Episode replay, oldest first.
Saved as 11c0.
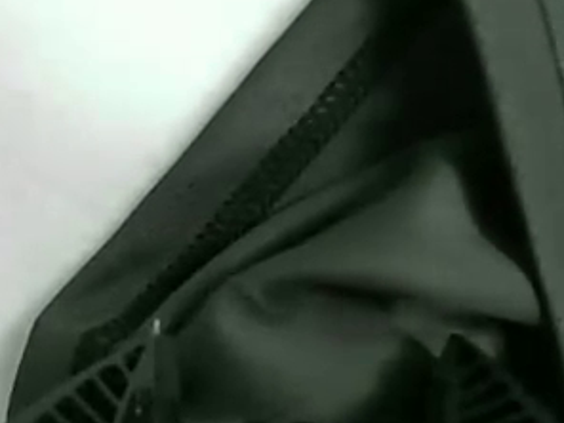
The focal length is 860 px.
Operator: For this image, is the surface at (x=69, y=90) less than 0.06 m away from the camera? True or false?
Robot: False.
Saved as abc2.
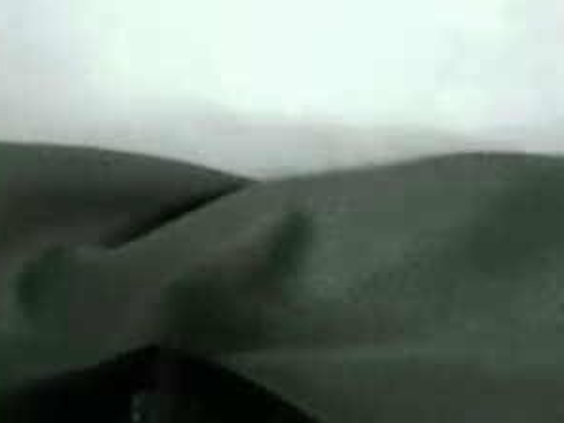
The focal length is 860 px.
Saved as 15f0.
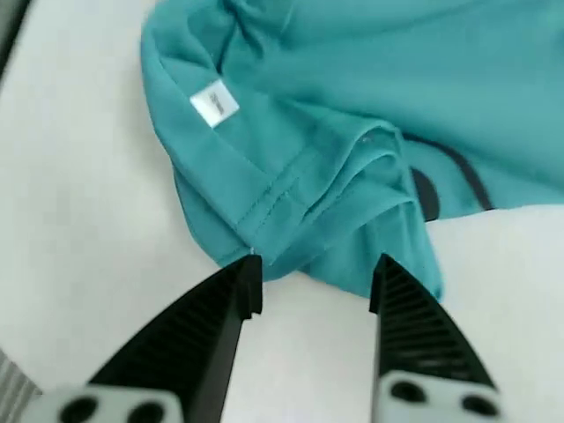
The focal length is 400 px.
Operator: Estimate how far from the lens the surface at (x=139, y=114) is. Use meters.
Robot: Roughly 0.191 m.
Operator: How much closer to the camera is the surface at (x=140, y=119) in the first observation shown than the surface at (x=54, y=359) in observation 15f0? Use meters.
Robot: 0.079 m.
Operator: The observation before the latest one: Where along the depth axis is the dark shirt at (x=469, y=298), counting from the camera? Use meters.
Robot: Roughly 0.127 m.
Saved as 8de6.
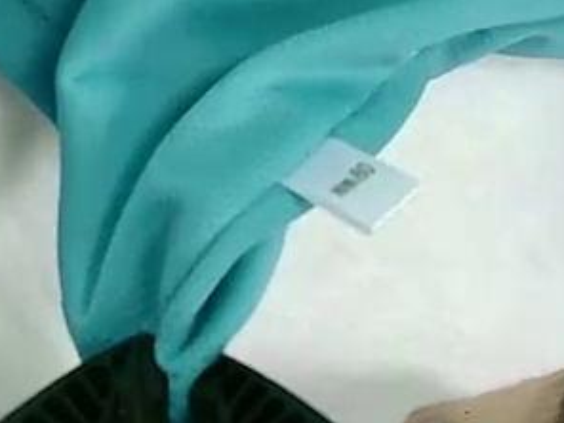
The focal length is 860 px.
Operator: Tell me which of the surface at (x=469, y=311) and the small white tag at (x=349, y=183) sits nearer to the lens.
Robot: The small white tag at (x=349, y=183).
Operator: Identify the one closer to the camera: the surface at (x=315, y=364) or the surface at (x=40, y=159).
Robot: The surface at (x=40, y=159).
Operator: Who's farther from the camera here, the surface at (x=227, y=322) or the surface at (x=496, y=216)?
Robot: The surface at (x=496, y=216).
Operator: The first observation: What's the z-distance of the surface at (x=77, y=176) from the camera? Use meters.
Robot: Roughly 0.135 m.
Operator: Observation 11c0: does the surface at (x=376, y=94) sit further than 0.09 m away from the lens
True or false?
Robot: True.
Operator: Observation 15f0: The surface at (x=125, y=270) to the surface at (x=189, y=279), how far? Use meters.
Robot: Roughly 0.034 m.
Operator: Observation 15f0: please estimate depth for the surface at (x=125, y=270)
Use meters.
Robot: Roughly 0.197 m.
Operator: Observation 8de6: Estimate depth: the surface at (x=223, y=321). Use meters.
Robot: Roughly 0.133 m.
